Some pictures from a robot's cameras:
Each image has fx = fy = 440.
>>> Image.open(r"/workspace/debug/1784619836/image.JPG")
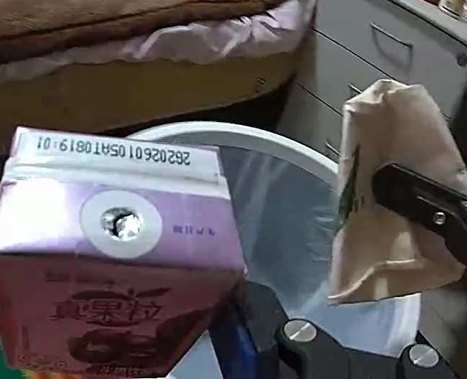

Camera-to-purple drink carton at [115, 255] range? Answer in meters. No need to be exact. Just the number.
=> 0.08
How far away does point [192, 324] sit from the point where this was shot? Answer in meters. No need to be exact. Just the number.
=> 0.10
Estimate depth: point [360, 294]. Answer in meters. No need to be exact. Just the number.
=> 0.18
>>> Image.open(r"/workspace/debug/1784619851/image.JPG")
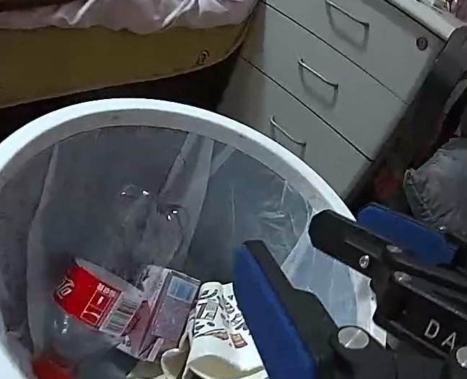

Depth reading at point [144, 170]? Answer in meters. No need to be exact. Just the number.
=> 0.31
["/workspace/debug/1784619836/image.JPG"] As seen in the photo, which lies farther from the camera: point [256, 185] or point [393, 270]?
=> point [256, 185]
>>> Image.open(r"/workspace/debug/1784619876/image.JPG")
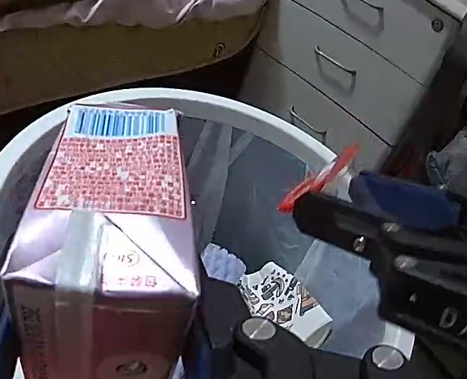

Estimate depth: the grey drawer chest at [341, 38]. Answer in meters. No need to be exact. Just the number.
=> 0.81
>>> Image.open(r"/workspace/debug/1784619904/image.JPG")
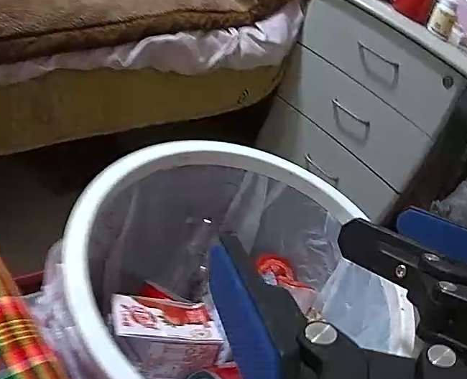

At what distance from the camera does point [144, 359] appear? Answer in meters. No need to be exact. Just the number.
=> 0.26
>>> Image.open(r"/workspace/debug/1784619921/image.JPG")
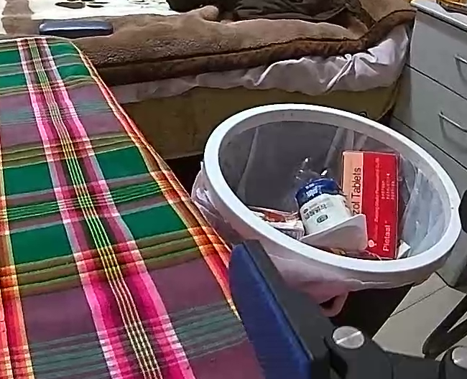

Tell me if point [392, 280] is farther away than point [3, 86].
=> no
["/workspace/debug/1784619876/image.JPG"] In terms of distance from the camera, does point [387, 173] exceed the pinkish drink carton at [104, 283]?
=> yes
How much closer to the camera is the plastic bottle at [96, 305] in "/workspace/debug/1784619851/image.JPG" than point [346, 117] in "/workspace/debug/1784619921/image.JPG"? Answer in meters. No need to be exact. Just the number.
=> 0.20
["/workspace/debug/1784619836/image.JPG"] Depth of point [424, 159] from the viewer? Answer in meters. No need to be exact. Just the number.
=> 0.18
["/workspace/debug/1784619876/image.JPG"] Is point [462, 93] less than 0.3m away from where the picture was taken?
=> no
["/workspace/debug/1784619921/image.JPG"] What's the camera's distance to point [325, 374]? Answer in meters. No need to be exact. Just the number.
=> 0.08
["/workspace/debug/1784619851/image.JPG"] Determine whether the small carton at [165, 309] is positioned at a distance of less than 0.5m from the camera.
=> yes
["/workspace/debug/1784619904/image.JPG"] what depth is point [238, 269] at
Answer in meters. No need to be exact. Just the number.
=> 0.11
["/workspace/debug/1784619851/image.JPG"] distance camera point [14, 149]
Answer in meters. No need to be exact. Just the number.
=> 0.22
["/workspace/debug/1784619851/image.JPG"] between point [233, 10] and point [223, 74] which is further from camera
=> point [223, 74]
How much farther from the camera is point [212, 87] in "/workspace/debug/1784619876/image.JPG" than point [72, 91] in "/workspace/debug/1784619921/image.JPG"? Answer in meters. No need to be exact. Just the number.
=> 0.57
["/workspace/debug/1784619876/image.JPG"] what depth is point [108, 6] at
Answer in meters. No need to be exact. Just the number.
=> 0.61
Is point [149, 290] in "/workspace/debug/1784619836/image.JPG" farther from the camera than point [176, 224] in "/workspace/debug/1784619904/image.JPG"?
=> no
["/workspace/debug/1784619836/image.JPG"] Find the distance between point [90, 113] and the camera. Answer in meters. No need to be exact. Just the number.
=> 0.70
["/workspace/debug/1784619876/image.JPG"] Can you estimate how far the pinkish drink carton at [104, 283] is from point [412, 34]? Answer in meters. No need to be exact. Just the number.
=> 0.78
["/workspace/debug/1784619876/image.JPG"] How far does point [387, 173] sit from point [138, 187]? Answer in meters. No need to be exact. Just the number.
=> 0.81
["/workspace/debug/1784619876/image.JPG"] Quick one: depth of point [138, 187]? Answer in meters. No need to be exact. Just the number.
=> 0.10
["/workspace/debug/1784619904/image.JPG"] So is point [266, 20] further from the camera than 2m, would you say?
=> no
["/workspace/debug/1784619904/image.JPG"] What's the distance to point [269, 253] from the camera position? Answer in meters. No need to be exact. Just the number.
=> 0.40
